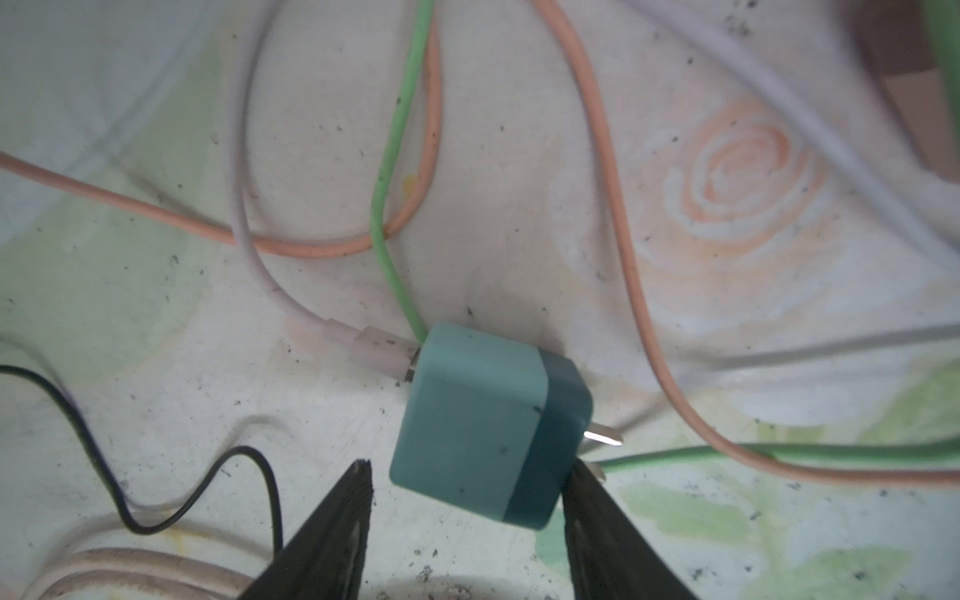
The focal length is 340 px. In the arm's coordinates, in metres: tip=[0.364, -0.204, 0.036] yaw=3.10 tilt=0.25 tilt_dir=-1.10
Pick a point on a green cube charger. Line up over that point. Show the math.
Green cube charger: at (498, 413)
Going straight down, the gripper lands at: (465, 483)
Error right in the picture ≈ 0.009 m
Error up in the picture ≈ 0.025 m
Picture right, in the arm's axes = (cos(yaw), sin(yaw)) = (cos(3.10), sin(3.10)) = (-0.999, 0.042)
Picture up, in the arm's axes = (-sin(yaw), cos(yaw)) = (-0.042, -0.999)
Move = error right × picture right + error up × picture up = 0.009 × (-0.999, 0.042) + 0.025 × (-0.042, -0.999) = (-0.010, -0.025) m
Target = tip + move = (0.364, -0.204) + (-0.010, -0.025) = (0.354, -0.229) m
Length of the move = √((-0.010)² + (-0.025)²) = 0.027 m
Lined up before moving (within 0.02 m)? 0.027 ≥ 0.02, so no
